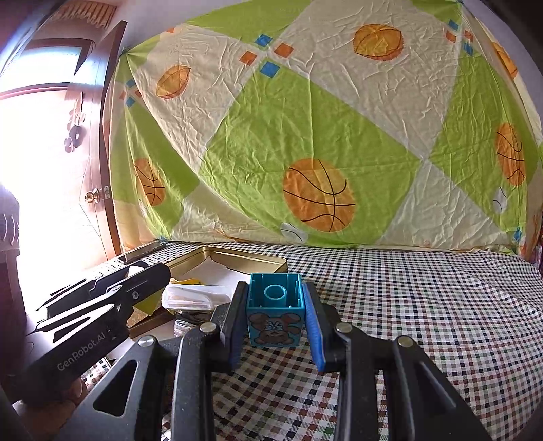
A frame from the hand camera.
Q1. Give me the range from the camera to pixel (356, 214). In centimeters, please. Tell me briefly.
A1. 41.7cm, roughly.

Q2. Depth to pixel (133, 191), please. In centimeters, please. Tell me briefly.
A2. About 62.1cm.

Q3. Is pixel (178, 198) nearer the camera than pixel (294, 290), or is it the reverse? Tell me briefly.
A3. Pixel (294, 290) is the nearer one.

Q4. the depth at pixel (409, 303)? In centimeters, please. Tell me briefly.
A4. That's 24.7cm.

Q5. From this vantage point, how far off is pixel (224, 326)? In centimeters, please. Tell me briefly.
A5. About 8.0cm from the camera.

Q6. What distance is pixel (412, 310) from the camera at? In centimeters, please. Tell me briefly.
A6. I'd say 23.1cm.

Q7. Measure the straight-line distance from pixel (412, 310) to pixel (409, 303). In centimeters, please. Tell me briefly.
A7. ~1.7cm

